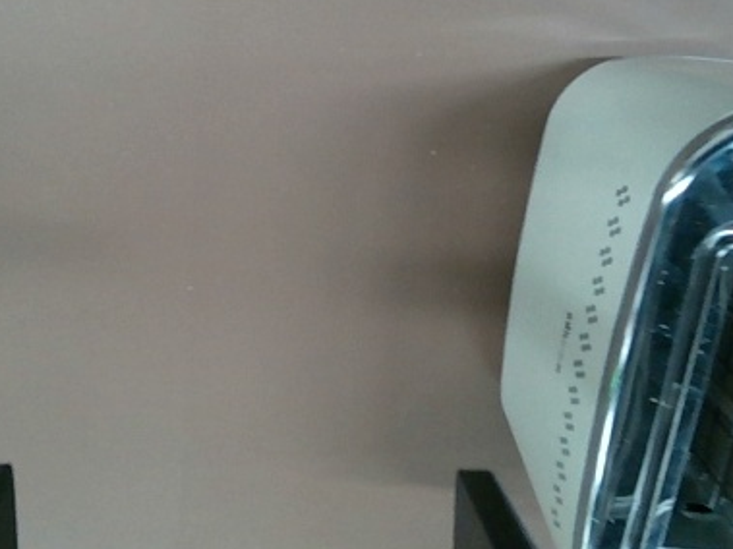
**how far till the fingertips are even with the toaster
A rough figure will do.**
Approx. 12 centimeters

**Left or right of the gripper: the toaster?**
Right

